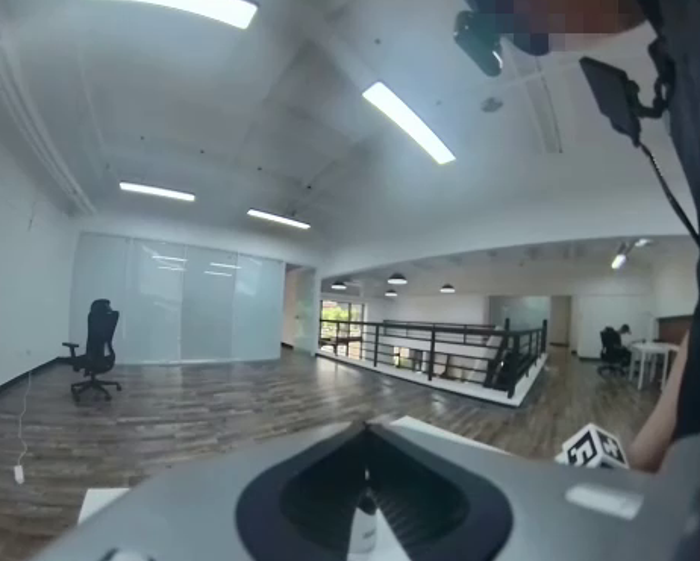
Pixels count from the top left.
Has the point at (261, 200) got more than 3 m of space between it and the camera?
yes
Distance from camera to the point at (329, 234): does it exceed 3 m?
yes
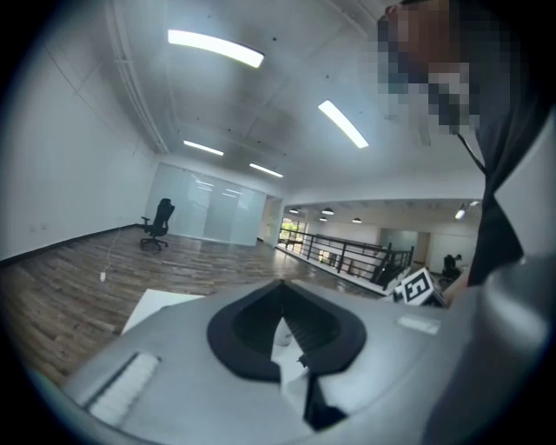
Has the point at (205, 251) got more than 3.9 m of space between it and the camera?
no
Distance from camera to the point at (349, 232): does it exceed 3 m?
yes
